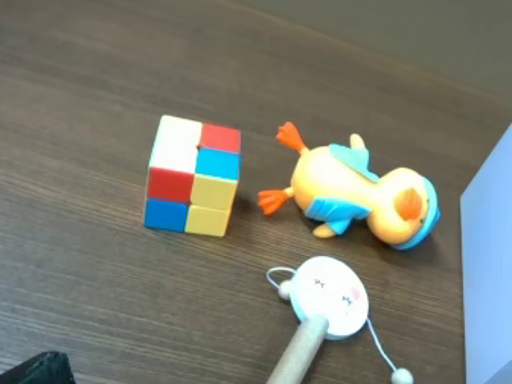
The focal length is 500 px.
Question: Find: distance between gripper tips and the cube at (194, 176).
Answer: It measures 196 mm.

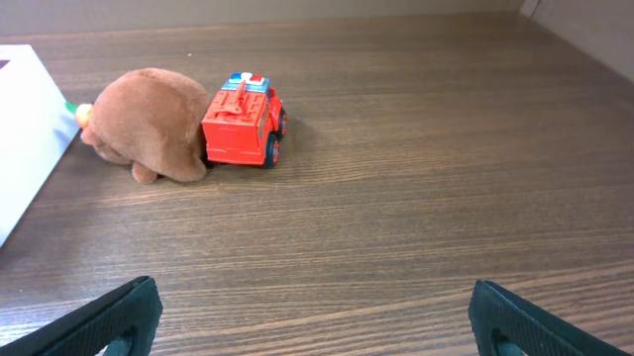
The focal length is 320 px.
Question: Find: distance between gripper tips and the plush at (149, 125).
Answer: It measures 228 mm.

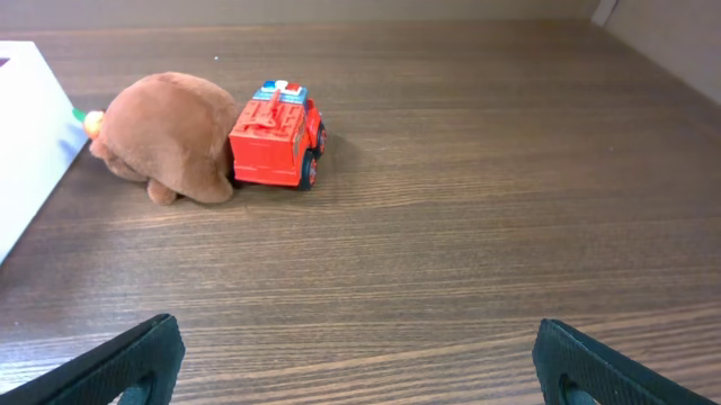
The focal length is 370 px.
Question: Find: distance between gripper tips and the truck at (276, 133).
Answer: It measures 192 mm.

